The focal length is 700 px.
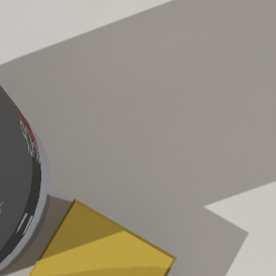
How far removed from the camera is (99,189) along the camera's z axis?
147 millimetres

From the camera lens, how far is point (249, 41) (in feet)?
0.50

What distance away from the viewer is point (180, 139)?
0.489 ft

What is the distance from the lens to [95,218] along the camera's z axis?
0.13m

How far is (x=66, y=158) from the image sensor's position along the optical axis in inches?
5.84
